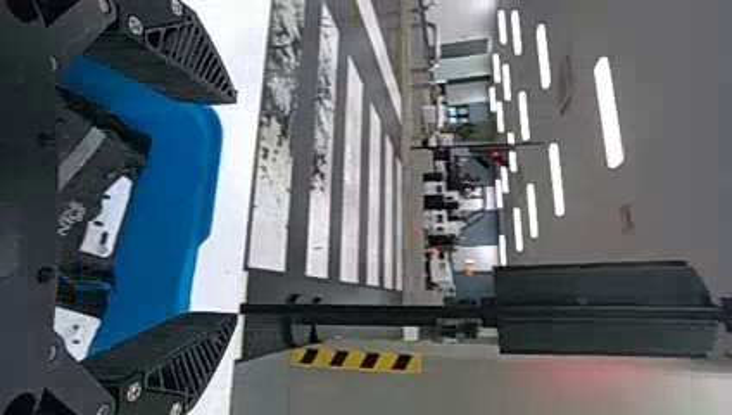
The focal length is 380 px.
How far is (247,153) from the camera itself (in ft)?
1.778

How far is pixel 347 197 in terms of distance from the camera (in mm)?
3556

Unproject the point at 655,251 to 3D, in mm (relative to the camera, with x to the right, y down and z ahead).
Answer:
(2507, 405, 3289)

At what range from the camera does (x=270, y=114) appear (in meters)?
2.148

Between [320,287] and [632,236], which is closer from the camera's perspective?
[320,287]

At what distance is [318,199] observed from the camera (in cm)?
283.5

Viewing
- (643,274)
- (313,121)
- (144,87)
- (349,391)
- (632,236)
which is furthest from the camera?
(632,236)

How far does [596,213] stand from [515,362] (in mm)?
3447

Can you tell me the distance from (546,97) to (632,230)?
3.785 metres

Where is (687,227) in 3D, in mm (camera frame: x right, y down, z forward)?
(2384, 163, 2802)

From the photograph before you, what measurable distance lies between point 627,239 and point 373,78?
342.8 cm

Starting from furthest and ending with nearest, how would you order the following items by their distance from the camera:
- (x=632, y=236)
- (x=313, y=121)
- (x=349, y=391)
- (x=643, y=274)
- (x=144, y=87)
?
(x=632, y=236) → (x=313, y=121) → (x=349, y=391) → (x=643, y=274) → (x=144, y=87)

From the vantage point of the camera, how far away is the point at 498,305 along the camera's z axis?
55.35 inches

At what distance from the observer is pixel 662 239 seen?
317.5 centimetres

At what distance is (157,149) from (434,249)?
9073 mm

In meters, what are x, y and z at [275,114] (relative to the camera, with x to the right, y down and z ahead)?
(-0.570, -0.536, 2.210)

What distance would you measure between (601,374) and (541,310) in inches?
34.84

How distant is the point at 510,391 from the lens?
1947mm

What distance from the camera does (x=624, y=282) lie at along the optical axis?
1385 millimetres

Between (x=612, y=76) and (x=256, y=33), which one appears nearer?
(x=256, y=33)

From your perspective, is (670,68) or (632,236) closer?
(670,68)

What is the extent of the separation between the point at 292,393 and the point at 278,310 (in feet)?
2.970

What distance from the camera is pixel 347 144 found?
11.759ft
